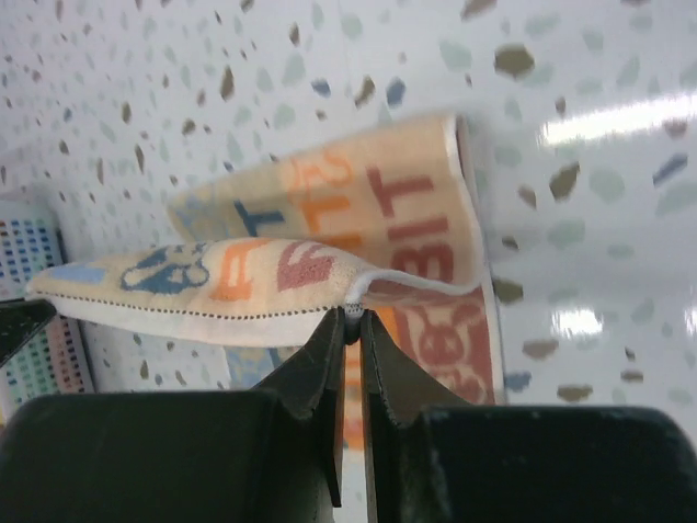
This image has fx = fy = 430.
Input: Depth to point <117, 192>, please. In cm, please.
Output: Looks like 44.8 cm.
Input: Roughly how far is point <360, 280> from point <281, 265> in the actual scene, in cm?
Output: roughly 4.7 cm
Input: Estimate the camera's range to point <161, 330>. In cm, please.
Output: Point <161, 330> sits about 21.8 cm away.
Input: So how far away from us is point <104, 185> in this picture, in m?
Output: Estimated at 0.459 m.
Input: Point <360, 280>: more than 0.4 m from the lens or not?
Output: No
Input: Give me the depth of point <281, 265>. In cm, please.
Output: 18.5 cm.
